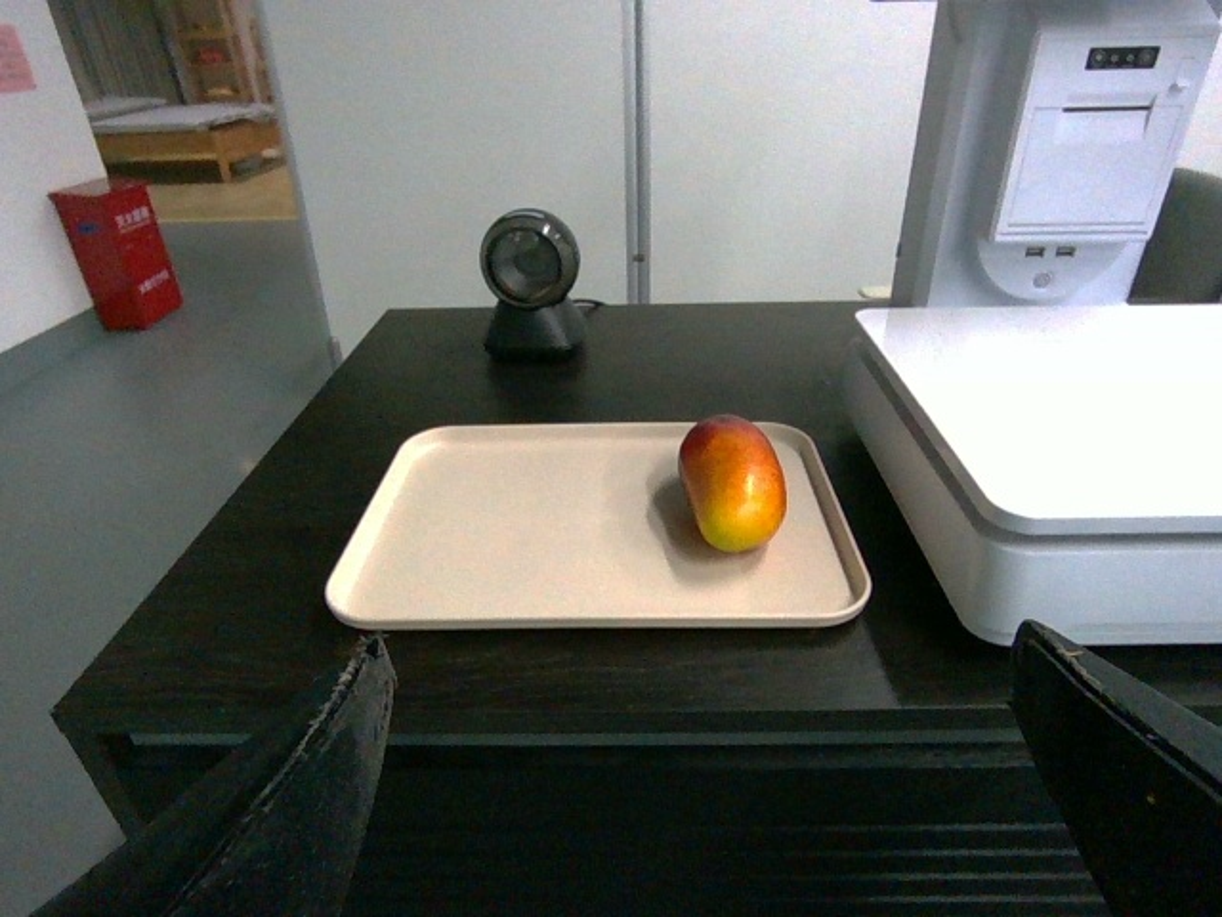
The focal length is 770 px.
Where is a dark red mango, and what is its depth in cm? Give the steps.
Location: (732, 482)
Edge pixels: (686, 498), (781, 469)
Apparent span = sqrt((781 - 686)^2 + (498 - 469)^2) = 99 px
Actual span ≈ 5.8 cm
Distance from the camera = focal length * actual span / apparent span = 770 * 5.8 / 99 = 45.1 cm
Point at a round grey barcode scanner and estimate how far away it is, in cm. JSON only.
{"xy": [533, 285], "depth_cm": 71.3}
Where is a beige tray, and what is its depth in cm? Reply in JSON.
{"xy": [518, 535], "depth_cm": 48.6}
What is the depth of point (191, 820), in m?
0.069
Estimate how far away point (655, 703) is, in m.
0.373
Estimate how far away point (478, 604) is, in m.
0.430
